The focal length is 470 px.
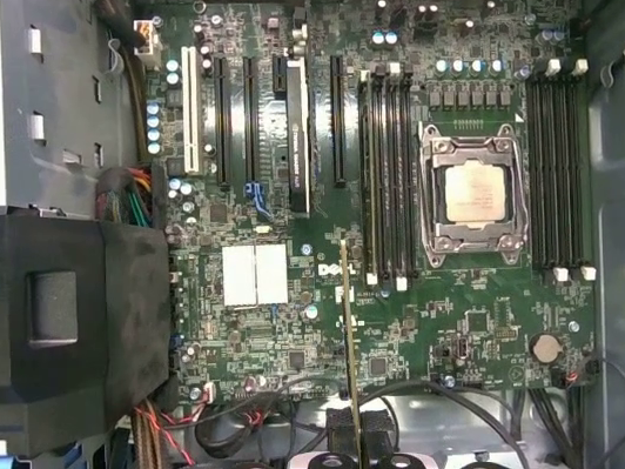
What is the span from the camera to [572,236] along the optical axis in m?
0.33

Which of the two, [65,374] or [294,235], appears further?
[294,235]

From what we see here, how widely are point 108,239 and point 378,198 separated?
0.595ft

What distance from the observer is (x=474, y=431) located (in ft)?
1.11

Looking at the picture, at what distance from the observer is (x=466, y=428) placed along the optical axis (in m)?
0.34

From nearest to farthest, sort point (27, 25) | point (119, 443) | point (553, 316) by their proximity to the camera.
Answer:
point (27, 25) < point (119, 443) < point (553, 316)

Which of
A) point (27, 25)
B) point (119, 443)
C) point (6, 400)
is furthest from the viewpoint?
point (119, 443)

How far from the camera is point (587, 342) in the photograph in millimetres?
333

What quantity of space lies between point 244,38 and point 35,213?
0.660 ft

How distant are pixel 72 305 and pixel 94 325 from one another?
14mm

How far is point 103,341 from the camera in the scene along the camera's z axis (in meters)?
0.21

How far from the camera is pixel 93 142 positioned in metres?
0.27

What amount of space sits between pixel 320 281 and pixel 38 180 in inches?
7.32

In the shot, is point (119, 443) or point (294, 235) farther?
point (294, 235)

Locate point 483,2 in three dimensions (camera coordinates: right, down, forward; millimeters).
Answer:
(124, -167, 335)

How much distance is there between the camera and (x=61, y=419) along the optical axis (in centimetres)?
19.9

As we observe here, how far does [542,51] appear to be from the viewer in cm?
34.1

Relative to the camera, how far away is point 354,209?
0.34 metres

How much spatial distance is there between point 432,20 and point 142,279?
0.880 feet

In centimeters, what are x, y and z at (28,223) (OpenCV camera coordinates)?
(-11.5, -0.4, 19.1)

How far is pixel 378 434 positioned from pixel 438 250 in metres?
0.21

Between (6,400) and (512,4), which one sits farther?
(512,4)

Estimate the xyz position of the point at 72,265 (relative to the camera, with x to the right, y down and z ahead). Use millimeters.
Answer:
(-104, 13, 203)
